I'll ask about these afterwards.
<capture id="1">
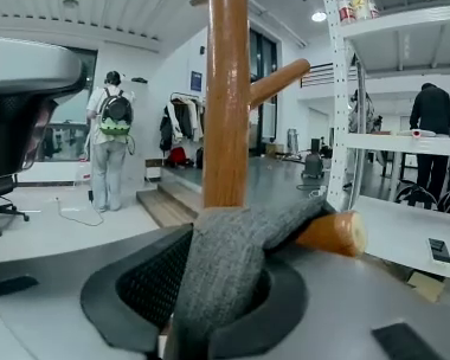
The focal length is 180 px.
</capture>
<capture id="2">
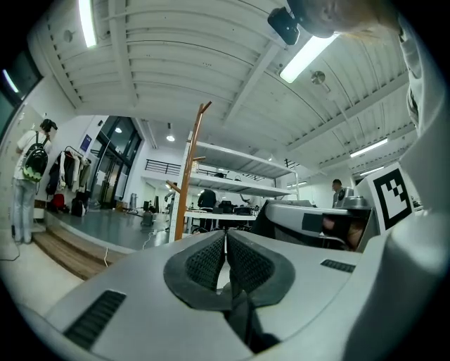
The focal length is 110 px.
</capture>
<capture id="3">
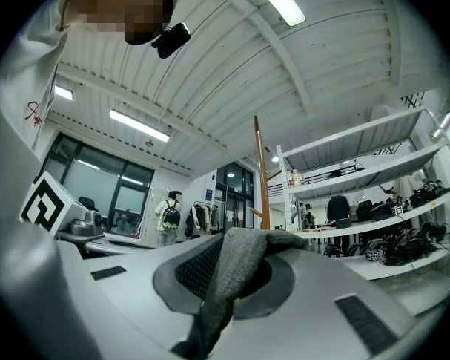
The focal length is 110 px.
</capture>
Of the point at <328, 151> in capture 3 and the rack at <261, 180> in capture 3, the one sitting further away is the point at <328, 151> in capture 3.
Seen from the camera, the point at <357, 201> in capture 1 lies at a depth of 93 centimetres.
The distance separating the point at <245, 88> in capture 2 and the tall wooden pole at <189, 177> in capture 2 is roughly 162 centimetres.
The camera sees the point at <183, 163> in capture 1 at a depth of 382 centimetres.
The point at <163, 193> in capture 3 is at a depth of 277 centimetres.
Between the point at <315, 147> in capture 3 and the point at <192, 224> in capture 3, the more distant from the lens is the point at <192, 224> in capture 3.
